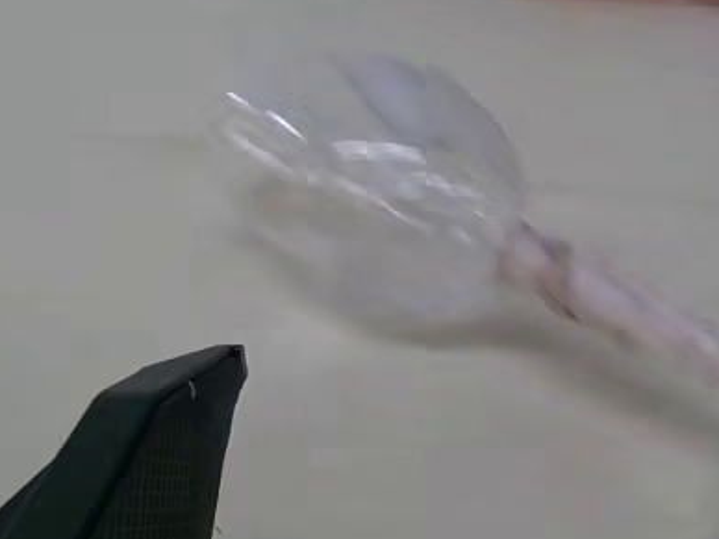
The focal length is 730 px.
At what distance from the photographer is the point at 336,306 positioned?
0.22m

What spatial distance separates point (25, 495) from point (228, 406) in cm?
3.4

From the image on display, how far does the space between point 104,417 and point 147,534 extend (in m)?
0.01

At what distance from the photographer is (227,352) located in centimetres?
10.0

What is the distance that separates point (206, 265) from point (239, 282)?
1.4 centimetres

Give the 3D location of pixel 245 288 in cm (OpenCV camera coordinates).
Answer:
(-3.5, 0.6, 22.8)

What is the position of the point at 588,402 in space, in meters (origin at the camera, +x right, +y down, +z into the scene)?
(0.061, 0.036, 0.189)

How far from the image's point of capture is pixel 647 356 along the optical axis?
0.659ft

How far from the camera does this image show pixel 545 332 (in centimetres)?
20.9

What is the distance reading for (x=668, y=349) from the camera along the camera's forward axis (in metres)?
0.20

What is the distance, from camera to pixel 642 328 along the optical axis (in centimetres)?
20.4

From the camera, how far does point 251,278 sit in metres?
0.23

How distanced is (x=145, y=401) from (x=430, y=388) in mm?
128

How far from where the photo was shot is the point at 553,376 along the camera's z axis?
197mm

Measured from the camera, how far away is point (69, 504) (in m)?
0.06

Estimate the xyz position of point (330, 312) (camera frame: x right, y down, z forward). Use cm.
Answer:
(-0.8, 1.3, 21.9)
